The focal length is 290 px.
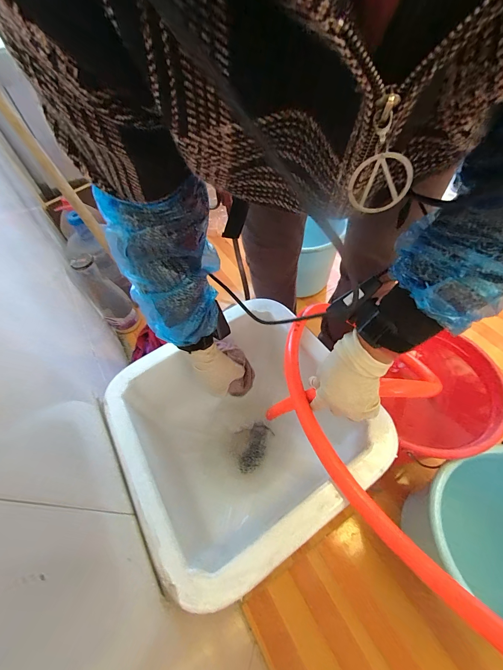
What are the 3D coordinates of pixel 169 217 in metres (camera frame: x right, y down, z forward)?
(-0.086, -0.122, 0.300)

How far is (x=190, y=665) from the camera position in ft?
2.258

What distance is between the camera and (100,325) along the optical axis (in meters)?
0.971

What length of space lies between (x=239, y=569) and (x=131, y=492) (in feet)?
0.574

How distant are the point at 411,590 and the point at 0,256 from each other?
111.8 cm

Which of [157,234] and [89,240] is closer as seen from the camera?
[157,234]

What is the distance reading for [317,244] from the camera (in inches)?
32.33

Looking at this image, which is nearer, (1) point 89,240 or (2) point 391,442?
(2) point 391,442

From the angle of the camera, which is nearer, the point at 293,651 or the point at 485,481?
the point at 293,651

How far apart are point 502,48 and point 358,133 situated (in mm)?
63

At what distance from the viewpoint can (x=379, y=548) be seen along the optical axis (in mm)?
668

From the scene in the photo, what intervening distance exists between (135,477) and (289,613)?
49.5 centimetres

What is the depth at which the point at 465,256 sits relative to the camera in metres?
0.260

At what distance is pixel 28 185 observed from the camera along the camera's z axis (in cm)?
94.5

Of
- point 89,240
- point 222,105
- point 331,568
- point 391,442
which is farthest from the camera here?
point 89,240

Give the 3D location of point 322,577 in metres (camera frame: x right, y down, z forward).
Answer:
(0.157, 0.541, 0.640)

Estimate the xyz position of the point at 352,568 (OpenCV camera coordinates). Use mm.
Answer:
(226, 525, 647)

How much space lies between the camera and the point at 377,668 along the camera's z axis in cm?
56.9

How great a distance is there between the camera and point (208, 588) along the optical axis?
0.338 metres

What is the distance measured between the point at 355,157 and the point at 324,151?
0.118 feet

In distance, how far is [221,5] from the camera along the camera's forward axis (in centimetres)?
13.7

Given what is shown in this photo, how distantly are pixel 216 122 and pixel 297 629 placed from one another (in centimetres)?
86.2

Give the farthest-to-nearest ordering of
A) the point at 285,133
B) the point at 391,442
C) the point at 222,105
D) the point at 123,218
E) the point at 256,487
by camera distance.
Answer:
the point at 256,487, the point at 391,442, the point at 123,218, the point at 285,133, the point at 222,105
